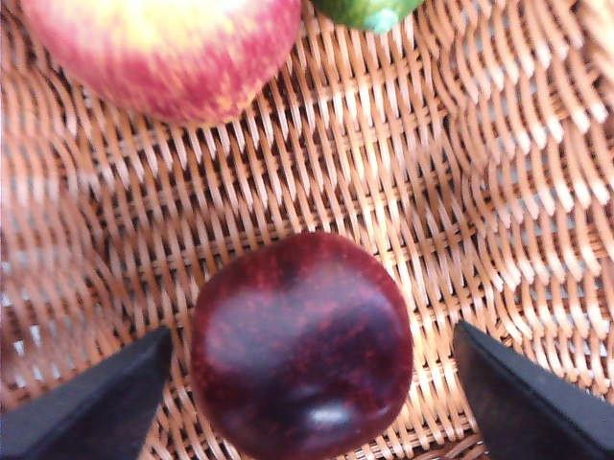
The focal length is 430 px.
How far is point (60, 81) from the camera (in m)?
0.148
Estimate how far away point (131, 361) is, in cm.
10.0
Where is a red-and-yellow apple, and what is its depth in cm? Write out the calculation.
Pixel: (177, 59)
Edge pixels: (58, 61), (283, 61)
Size in the image = 283 − 58 = 225 px
Real size ≈ 5.6 cm
Depth = focal length × real size ÷ size in the image = 430 × 5.6 ÷ 225 = 10.7 cm
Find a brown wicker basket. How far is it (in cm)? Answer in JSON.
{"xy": [446, 141], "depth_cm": 16.2}
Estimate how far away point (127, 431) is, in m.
0.099
